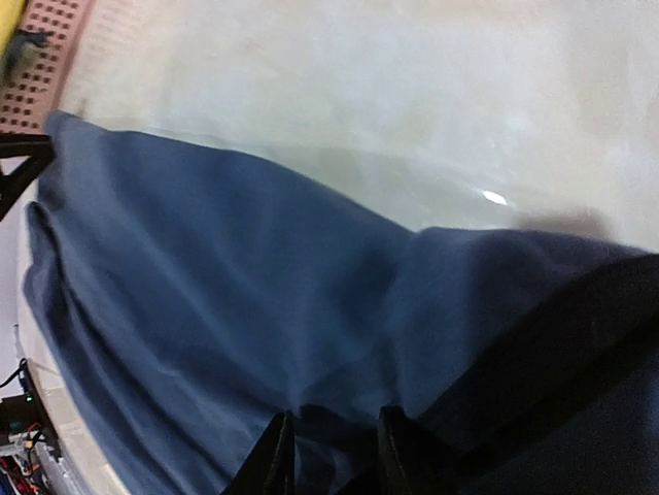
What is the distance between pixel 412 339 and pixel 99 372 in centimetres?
21.7

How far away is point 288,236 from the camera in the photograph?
0.117 metres

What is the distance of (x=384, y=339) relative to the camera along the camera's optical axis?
0.322 feet

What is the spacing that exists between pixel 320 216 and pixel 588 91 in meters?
0.091

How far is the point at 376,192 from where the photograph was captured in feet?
0.352

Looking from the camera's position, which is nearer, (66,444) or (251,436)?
(251,436)

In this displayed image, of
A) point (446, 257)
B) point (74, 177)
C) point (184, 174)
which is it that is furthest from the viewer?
point (74, 177)

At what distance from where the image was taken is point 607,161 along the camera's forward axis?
0.234ft

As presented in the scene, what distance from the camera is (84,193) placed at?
0.213 metres

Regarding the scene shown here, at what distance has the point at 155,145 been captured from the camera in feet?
0.548

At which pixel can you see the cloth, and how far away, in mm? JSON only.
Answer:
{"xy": [206, 268], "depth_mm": 139}

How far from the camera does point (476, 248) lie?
0.283ft

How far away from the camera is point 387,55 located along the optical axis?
0.344 feet

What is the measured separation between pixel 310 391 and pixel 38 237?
33.5 cm

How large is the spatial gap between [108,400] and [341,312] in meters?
0.190

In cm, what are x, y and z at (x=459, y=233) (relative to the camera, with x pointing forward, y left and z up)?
(9.2, -3.5, 0.4)

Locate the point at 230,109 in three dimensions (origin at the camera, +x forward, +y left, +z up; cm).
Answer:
(14.3, 4.5, 6.0)

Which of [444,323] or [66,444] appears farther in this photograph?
[66,444]
